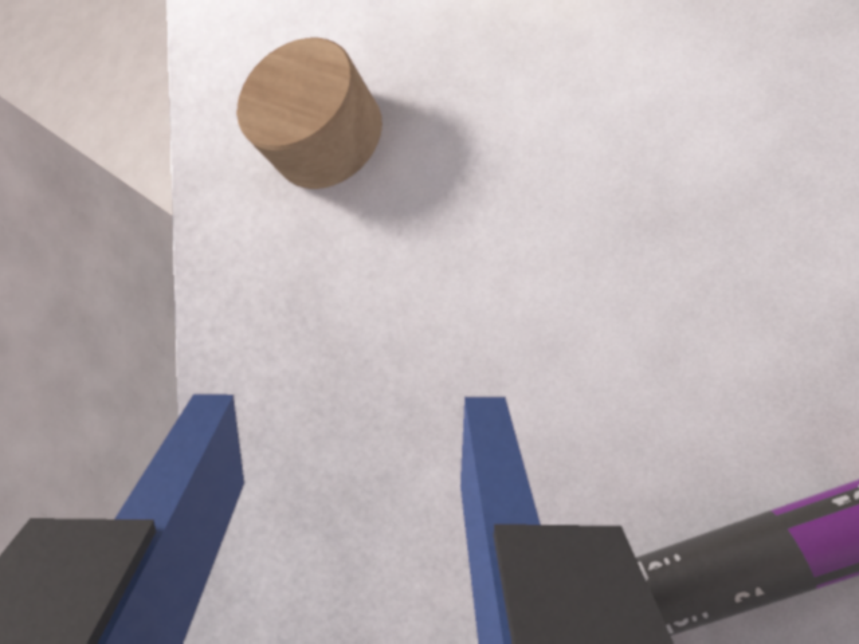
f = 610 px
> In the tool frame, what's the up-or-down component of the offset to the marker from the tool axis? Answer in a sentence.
In the tool frame, the up-or-down offset from the tool line to the marker is 2.0 centimeters down.
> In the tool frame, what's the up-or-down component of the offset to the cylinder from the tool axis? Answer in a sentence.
In the tool frame, the up-or-down offset from the tool line to the cylinder is 5.8 centimeters up.
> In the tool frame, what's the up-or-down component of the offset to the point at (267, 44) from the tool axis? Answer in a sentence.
In the tool frame, the up-or-down offset from the tool line to the point at (267, 44) is 7.9 centimeters up.
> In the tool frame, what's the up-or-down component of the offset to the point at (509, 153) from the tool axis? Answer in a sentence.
In the tool frame, the up-or-down offset from the tool line to the point at (509, 153) is 4.6 centimeters up.
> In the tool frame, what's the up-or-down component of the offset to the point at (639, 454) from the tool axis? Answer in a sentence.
In the tool frame, the up-or-down offset from the tool line to the point at (639, 454) is 2.2 centimeters down.
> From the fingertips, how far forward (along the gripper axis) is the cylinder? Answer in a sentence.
Along where the gripper points, the separation between its tips and the cylinder is 10.0 centimeters.
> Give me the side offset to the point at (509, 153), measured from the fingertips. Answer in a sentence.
Measured left/right from the fingertips, the point at (509, 153) sits 4.6 centimeters right.
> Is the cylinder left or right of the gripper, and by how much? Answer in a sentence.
The lateral move that lines the hand up with the cylinder is 2.0 centimeters left.
